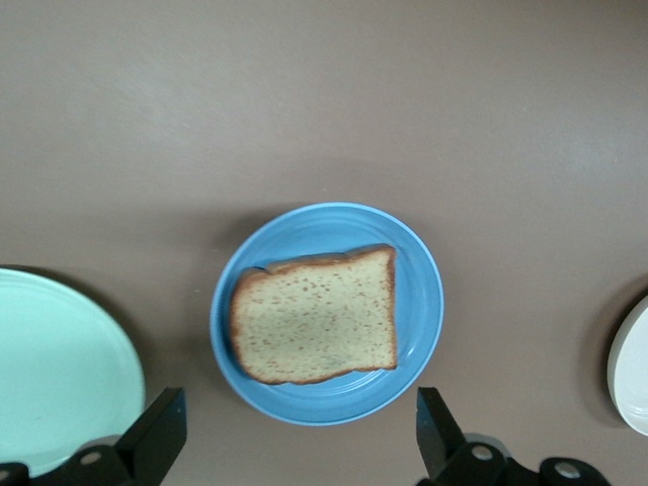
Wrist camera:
(1) The slice is the destination. Which way should the mint-green plate near column 71, row 369 be pushed: left or right?
Solution: right
(2) in this photo, which way does the blue plate near column 329, row 227 have to slide to end up at the mint-green plate near column 71, row 369: right or left?
Solution: left
(3) From the blue plate near column 329, row 227, is the mint-green plate near column 71, row 369 down or up in the frame?
Solution: down
